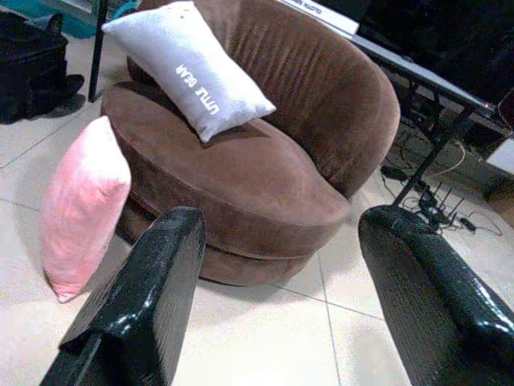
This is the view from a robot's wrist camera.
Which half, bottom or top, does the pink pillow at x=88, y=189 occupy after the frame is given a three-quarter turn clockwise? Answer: Bottom.
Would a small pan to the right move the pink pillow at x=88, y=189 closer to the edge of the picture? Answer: Yes.
